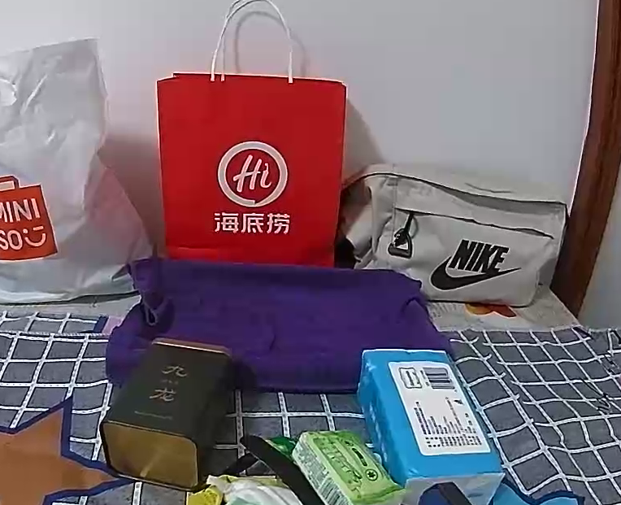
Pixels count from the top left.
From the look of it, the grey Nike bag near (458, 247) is 67 cm from the camera.
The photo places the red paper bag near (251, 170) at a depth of 61 cm.
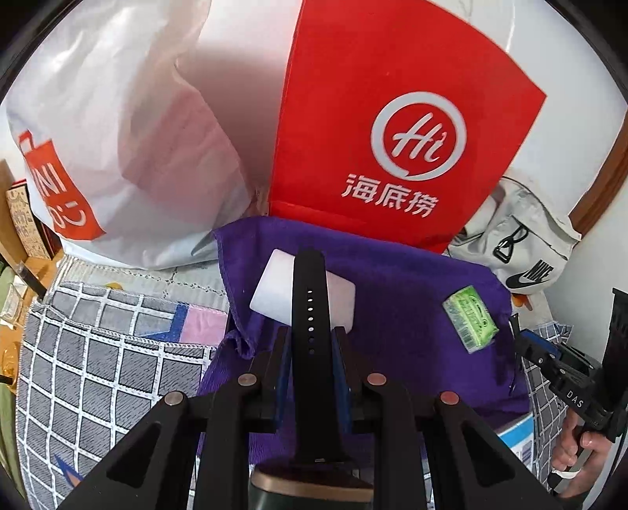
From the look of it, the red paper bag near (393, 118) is 15 cm from the camera.
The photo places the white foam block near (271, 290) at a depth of 18 cm.
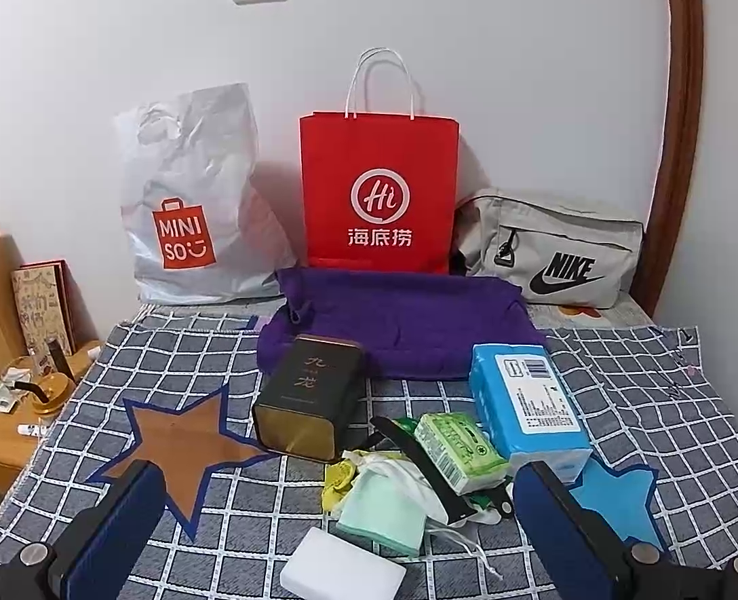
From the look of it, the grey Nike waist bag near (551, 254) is 63 cm from the camera.
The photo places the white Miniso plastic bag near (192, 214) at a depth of 51 cm.
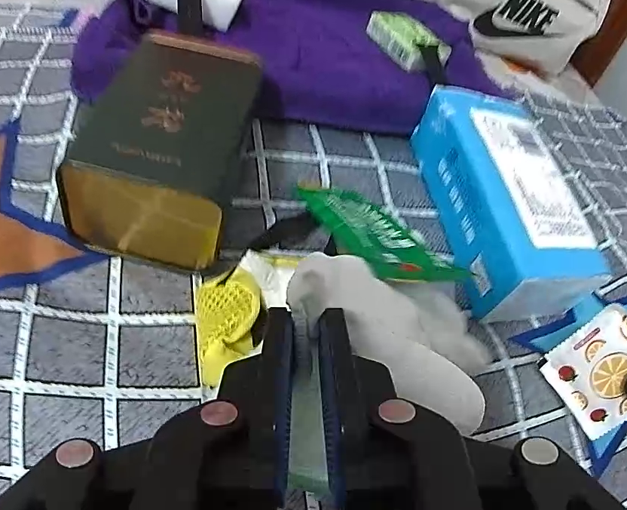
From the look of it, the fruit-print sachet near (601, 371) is 21 cm from the camera.
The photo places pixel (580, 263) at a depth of 25 cm.
